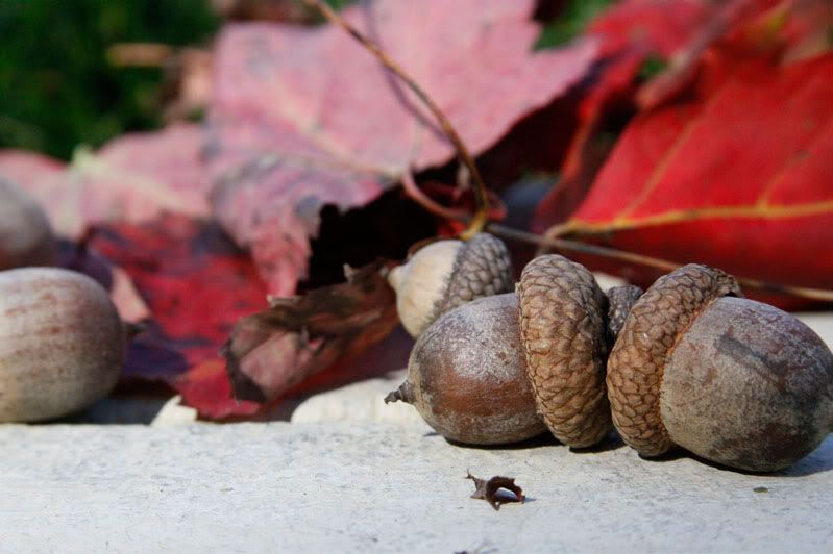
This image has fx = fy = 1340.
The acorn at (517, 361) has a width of 0.015 m.
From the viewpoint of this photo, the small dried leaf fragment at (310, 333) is 0.140 m away.
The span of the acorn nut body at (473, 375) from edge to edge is 0.013 m.
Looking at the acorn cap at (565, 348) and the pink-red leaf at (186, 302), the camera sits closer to the acorn cap.
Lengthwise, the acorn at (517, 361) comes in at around 0.023 m.
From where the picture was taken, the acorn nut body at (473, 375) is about 0.119 m away.
